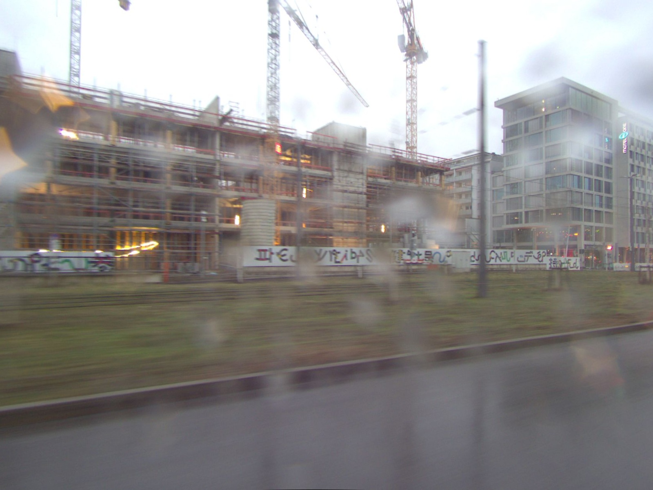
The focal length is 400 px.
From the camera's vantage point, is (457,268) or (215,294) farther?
(457,268)

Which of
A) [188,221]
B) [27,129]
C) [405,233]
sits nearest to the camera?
[27,129]

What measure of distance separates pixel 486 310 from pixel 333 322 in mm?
4526

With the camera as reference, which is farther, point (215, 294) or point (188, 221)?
point (188, 221)

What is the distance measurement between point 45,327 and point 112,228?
3428 cm

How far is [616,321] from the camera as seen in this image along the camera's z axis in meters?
8.37

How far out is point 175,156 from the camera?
43.7 metres

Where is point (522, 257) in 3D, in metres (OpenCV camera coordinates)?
(29.39, 1.80, 61.17)

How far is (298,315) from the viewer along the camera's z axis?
9.63m

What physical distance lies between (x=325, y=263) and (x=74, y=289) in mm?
28897

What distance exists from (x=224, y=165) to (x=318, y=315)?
135 ft

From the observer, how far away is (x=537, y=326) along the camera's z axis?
25.7 ft

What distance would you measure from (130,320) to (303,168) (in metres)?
44.7

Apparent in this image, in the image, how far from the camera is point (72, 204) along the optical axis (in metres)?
36.8

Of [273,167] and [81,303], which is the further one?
[273,167]

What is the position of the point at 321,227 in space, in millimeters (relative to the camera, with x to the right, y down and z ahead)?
(-747, -2242, 53698)

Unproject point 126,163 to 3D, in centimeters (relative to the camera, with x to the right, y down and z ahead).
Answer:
(-2313, -897, 4583)

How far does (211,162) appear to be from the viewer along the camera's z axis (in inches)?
1803

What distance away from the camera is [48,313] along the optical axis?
445 inches

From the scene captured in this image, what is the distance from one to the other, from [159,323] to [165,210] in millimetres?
35561

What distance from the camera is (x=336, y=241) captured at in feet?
181

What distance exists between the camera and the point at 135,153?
136 ft

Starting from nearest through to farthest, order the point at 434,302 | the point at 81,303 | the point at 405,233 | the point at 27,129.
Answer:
the point at 27,129
the point at 434,302
the point at 81,303
the point at 405,233
